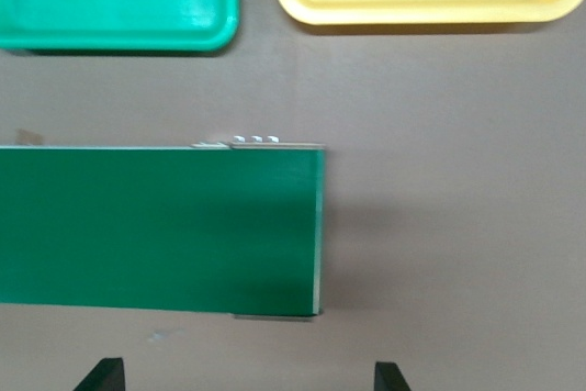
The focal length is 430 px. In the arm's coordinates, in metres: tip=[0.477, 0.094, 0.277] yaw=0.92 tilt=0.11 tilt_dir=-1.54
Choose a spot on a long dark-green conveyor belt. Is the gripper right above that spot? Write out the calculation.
Long dark-green conveyor belt: at (125, 227)
Spot straight below the gripper: (287, 240)
Gap right in the picture ≈ -0.146 m
Gap up in the picture ≈ 0.011 m
Picture right, in the arm's axes = (cos(yaw), sin(yaw)) = (cos(0.92), sin(0.92)) = (0.606, 0.796)
Picture up, in the arm's axes = (-sin(yaw), cos(yaw)) = (-0.796, 0.606)
Move = gap right · picture right + gap up · picture up = -0.146 · (0.606, 0.796) + 0.011 · (-0.796, 0.606) = (-0.097, -0.110) m
New position = tip + move = (0.477, 0.094) + (-0.097, -0.110) = (0.380, -0.016) m
Distance to move = √((-0.097)² + (-0.110)²) = 0.147 m
Lined up (within 0.02 m)? 0.147 ≥ 0.02, so no
